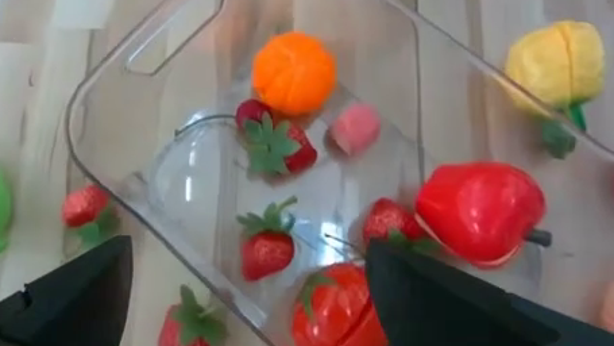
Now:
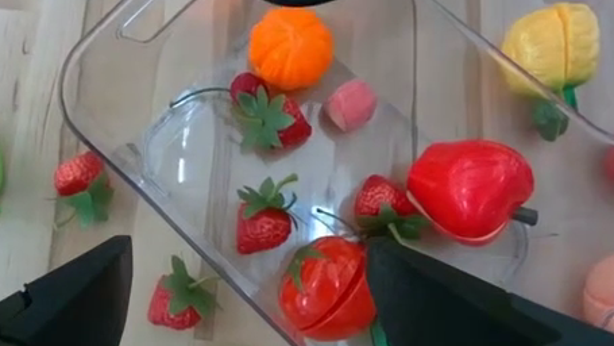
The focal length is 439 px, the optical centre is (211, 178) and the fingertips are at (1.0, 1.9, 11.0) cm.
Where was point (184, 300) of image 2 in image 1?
[194, 330]
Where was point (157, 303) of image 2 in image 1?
[167, 334]
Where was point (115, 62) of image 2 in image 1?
[120, 96]
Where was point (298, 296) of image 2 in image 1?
[309, 324]
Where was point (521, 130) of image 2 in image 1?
[529, 147]
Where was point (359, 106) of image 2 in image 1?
[364, 130]
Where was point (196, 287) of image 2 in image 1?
[206, 316]
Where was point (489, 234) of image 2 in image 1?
[502, 257]
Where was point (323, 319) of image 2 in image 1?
out of view
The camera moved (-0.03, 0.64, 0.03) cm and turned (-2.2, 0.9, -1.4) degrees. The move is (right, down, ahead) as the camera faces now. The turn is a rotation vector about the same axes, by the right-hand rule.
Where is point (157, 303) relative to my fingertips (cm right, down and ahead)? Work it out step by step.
Same point in image 1: (167, 334)
Lens distortion: small
Without the rotation = (167, 334) rotated by (2.2, -0.9, 1.4) degrees = (157, 314)
Shift in y = 314 - 303 = 11 px
Pixels from centre = 314 - 178 = 136 px
Depth = (focal length · move down - pixels from centre · move ahead) / shift = (439 · 0.64 - 136 · 0.03) / 11 = (280.96 - 4.08) / 11 = 276.88 / 11 = 25.2 cm
Right of the camera = (x - centre x) · depth / focal length = (157 - 211) · 25.2 / 439 = -3.1 cm
Down from the camera = (y - centre y) · depth / focal length = (303 - 178) · 25.2 / 439 = 7.2 cm
From the fingertips = (right, down, depth) - fingertips = (-3.1, 7.2, 25.2) - (1.0, 1.9, 11.0) = (-4.1, 5.3, 14.2) cm
Would the fingertips close on that exact spot? no
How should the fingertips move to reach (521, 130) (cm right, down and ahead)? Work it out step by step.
Same point in image 1: (529, 147)
Lens distortion: small
Without the rotation = (529, 147) rotated by (2.2, -0.9, 1.4) degrees = (520, 138)
Shift in y = 138 - 130 = 8 px, too small to triangulate
Depth by eye ≈ 28.5 cm
Right of the camera ≈ 20.4 cm
Down from the camera ≈ -3.2 cm
From the fingertips = (right, down, depth) - fingertips = (20.4, -3.2, 28.5) - (1.0, 1.9, 11.0) = (19.4, -5.1, 17.5) cm
Would the fingertips close on that exact spot? no
